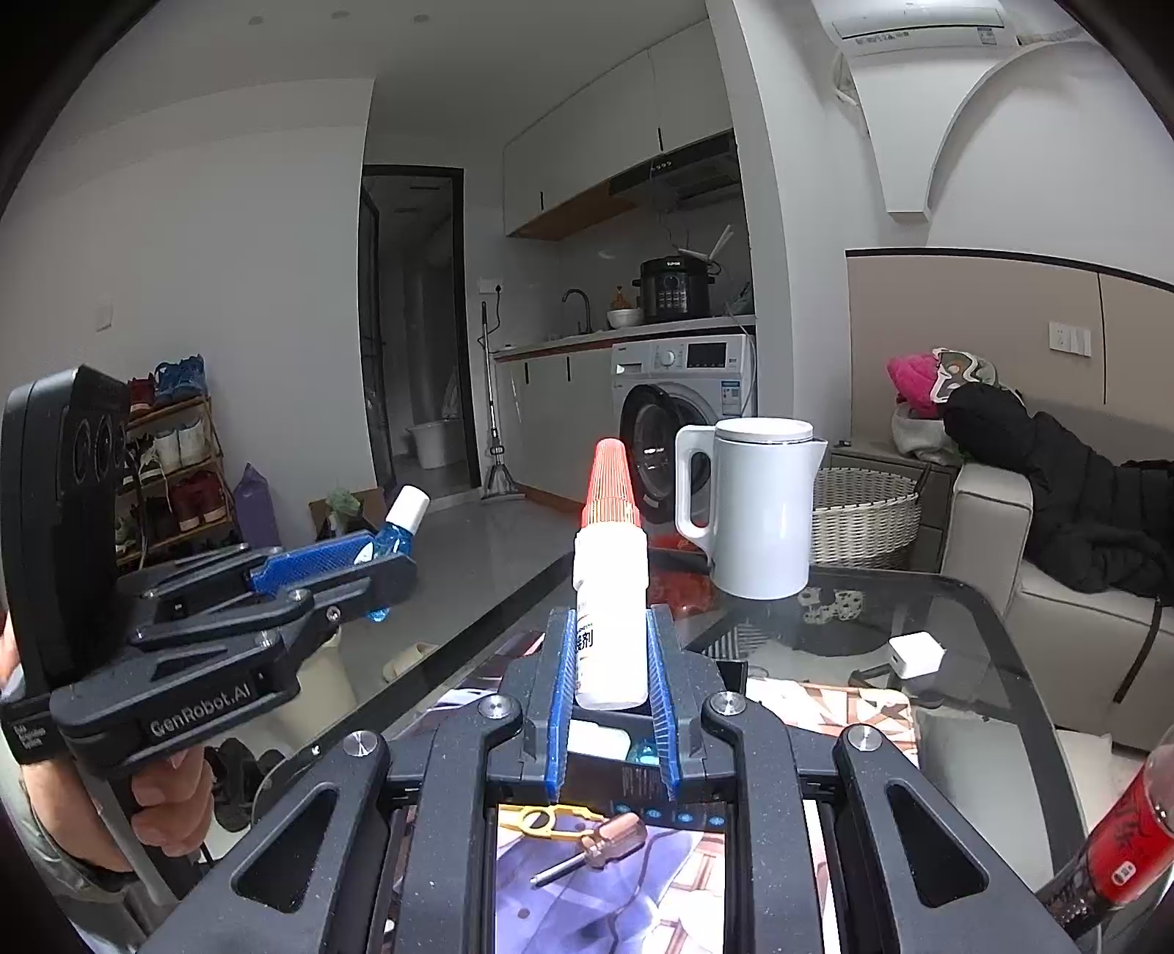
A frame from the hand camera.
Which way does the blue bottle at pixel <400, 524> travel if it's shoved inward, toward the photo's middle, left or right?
right

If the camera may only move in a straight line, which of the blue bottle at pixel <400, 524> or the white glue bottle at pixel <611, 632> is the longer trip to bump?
the blue bottle

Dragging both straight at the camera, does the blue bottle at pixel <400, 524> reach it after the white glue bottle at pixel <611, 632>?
yes

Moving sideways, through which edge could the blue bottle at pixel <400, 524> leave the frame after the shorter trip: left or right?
left

